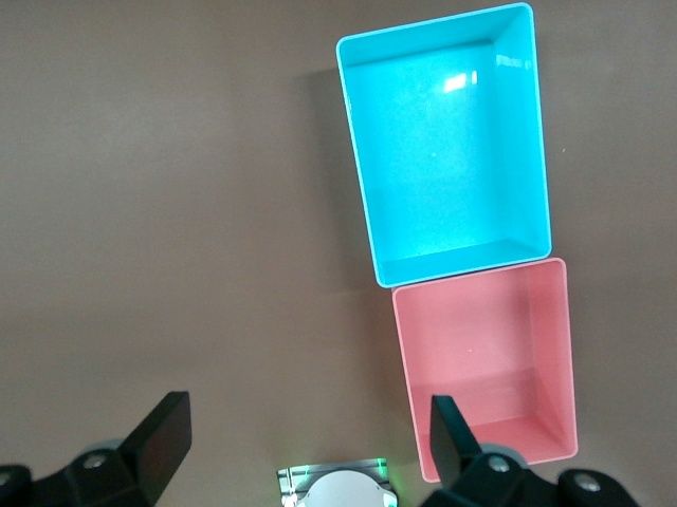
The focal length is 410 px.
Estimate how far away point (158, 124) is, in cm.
60.2
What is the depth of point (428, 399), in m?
0.705
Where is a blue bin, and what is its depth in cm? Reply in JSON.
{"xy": [444, 148], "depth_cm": 62.0}
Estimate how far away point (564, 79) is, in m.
0.601
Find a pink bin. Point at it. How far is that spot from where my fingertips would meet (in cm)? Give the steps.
Where the fingertips would meet: at (314, 404), depth ~ 16.4 cm
Pink bin: at (487, 349), depth ~ 68.9 cm
Forward = object depth - fingertip depth = 68.9 - 16.4 = 52.5 cm
Right of the fingertips ~ 25.7 cm
Down from the fingertips ~ 9.9 cm
Straight-line distance = sqrt(forward**2 + right**2 + down**2) = sqrt(52.5**2 + 25.7**2 + 9.9**2) = 59.3 cm
